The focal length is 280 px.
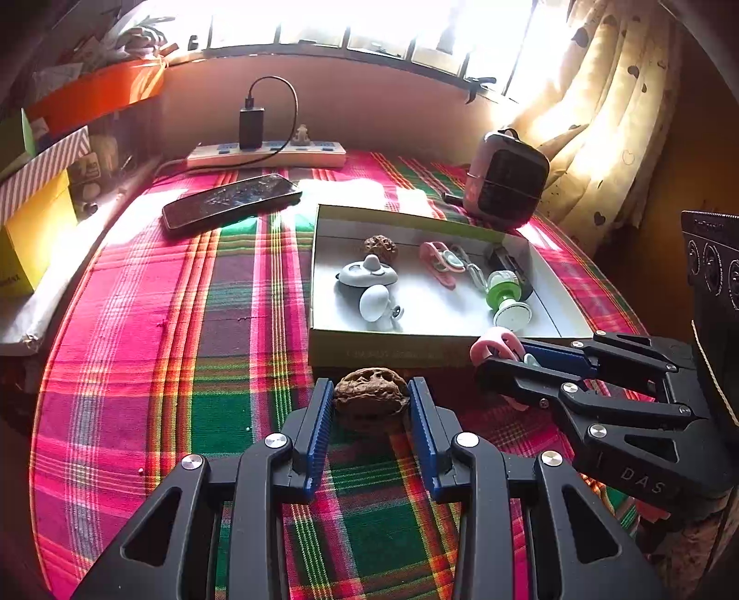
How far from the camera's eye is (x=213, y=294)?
0.637 feet

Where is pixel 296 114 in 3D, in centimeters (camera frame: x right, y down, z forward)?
(-14.9, -40.7, 46.3)

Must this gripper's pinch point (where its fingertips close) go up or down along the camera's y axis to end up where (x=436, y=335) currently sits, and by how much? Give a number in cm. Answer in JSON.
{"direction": "up", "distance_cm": 2.3}

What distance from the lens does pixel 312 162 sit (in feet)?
1.286

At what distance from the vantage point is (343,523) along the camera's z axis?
11.4cm

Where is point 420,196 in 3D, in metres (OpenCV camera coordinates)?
(0.075, -0.171, 0.385)

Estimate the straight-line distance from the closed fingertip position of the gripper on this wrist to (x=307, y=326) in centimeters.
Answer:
7.8

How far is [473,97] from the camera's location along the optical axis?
1.596 feet

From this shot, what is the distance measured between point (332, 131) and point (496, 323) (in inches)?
20.23

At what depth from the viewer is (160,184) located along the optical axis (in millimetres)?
305

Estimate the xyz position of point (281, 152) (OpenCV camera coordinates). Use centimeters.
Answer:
(-13.5, -24.6, 36.8)

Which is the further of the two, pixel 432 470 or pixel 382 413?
pixel 382 413

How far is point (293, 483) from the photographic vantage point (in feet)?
0.217

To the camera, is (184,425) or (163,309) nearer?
(184,425)

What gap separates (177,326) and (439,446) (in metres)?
0.184

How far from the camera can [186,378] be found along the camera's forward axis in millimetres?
146

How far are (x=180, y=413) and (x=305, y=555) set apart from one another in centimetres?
10.3

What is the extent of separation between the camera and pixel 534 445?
0.159m

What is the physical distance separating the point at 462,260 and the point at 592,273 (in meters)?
0.318

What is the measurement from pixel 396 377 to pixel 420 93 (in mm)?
629

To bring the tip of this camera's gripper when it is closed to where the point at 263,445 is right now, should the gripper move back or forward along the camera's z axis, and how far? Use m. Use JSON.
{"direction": "back", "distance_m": 0.056}

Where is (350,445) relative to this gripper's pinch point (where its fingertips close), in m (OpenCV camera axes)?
(-0.010, 0.037, 0.014)

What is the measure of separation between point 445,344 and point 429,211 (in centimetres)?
24.4

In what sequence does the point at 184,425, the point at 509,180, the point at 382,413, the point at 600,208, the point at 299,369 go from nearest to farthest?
the point at 382,413, the point at 184,425, the point at 299,369, the point at 509,180, the point at 600,208

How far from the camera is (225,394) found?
147 millimetres

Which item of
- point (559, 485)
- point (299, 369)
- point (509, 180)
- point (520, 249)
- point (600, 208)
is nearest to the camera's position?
point (559, 485)

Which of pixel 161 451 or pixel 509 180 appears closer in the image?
pixel 161 451
